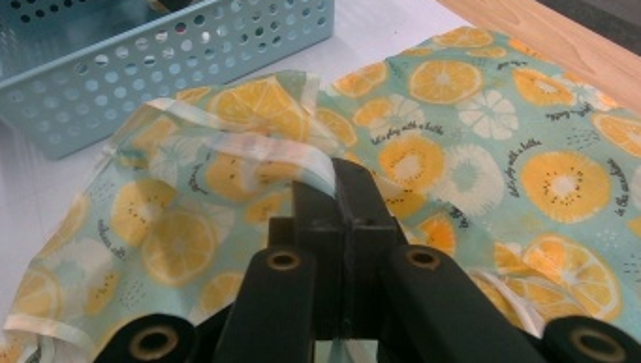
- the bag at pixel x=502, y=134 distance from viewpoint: 27 centimeters
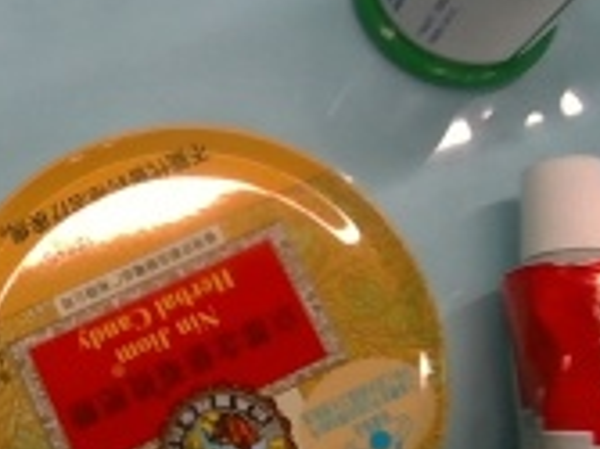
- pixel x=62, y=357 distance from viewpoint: 10 centimeters
